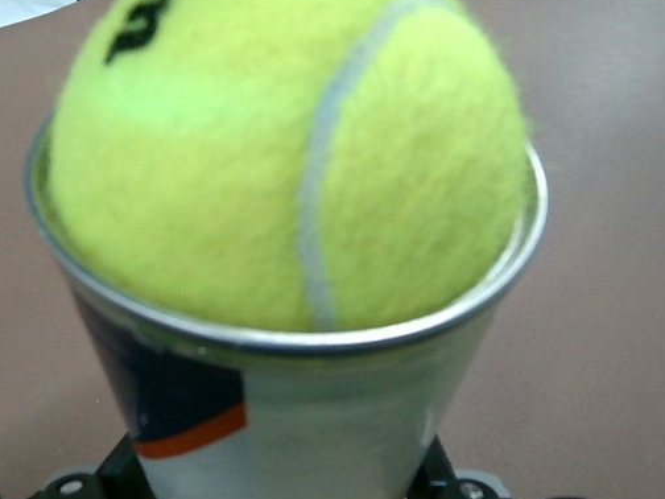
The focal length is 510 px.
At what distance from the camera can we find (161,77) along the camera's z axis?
2.34 inches

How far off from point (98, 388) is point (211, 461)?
20.5 cm

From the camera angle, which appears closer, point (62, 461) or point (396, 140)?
point (396, 140)

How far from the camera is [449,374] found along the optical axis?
0.338 feet

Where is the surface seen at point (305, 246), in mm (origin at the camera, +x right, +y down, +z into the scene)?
(-3, 0, 61)

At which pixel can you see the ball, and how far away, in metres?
(286, 136), 0.059 metres

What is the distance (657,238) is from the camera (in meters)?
0.403

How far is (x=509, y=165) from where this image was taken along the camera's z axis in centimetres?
6.9

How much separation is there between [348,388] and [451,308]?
0.057 ft

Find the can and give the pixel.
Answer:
(286, 467)

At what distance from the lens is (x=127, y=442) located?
13.1 cm

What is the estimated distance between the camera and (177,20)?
0.198ft

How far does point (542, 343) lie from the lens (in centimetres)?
31.7

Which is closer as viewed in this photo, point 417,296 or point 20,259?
point 417,296

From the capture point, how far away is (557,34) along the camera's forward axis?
0.660 metres

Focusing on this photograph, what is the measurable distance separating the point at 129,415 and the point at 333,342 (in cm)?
4.5

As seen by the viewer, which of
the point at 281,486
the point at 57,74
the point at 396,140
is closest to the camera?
the point at 396,140

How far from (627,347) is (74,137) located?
1.141 feet

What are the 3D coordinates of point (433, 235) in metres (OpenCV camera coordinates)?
(0.013, -0.002, 0.065)
